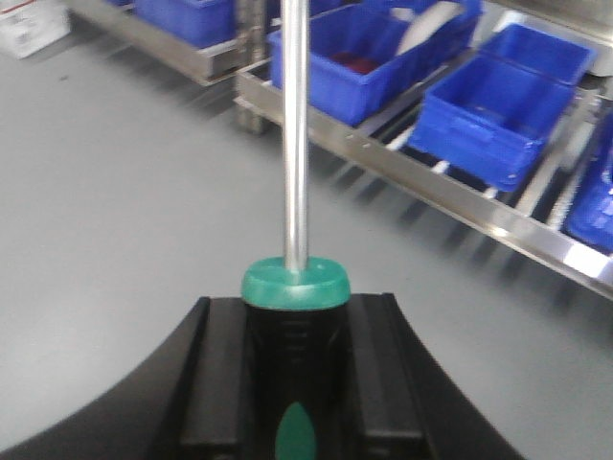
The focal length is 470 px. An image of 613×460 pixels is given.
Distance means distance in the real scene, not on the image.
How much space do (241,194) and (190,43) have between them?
53.2cm

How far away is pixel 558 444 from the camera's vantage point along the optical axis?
3.809ft

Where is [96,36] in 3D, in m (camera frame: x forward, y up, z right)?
(2.326, 0.837, -0.988)

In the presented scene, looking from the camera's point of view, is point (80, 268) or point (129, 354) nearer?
point (129, 354)

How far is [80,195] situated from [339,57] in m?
1.015

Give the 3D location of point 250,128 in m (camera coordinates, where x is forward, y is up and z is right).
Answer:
(1.867, 0.314, -0.189)

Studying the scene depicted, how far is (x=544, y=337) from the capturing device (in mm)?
1353

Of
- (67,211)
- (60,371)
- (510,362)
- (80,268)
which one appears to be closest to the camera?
(60,371)

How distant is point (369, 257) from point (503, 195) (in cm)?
44.0

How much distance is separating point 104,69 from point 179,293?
1.277 meters

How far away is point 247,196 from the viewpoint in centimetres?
164.7

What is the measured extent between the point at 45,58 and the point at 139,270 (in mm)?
1334

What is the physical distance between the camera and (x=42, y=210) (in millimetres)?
1549

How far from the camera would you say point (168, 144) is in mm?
1808

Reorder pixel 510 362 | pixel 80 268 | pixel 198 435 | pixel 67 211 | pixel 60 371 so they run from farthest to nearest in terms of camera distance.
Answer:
1. pixel 67 211
2. pixel 80 268
3. pixel 510 362
4. pixel 60 371
5. pixel 198 435

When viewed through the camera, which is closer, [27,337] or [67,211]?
[27,337]

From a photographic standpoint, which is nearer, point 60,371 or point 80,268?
point 60,371

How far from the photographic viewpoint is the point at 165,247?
57.98 inches

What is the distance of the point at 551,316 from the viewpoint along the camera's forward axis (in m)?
1.401

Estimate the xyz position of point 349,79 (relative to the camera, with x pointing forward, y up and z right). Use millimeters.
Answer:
(1258, 343, 135)

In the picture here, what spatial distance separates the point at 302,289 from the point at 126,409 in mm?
44

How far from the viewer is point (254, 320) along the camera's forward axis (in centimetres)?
10.5

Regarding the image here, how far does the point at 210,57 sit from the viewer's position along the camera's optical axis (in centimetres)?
153.8
